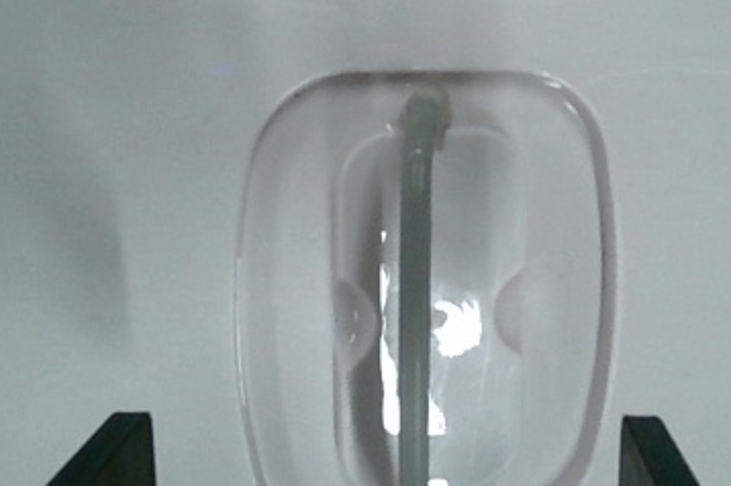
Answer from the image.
The gripper's vertical error to the handle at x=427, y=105, expressed in its own frame, is 7 centimeters up.
Ignoring sideways offset, the handle is ahead of the fingertips along the tool axis by 4 centimeters.
